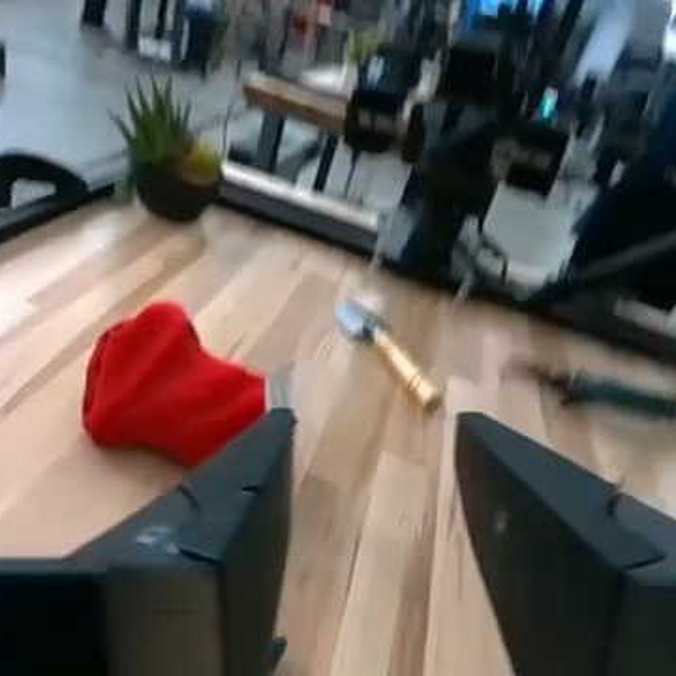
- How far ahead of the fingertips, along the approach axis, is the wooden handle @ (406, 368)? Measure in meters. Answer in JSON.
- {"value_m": 0.389}
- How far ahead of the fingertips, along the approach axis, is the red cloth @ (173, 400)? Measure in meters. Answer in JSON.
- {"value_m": 0.224}
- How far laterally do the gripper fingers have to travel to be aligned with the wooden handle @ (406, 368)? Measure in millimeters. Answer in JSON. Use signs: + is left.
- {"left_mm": -62}
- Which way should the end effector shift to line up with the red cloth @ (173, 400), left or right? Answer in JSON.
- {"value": "left"}
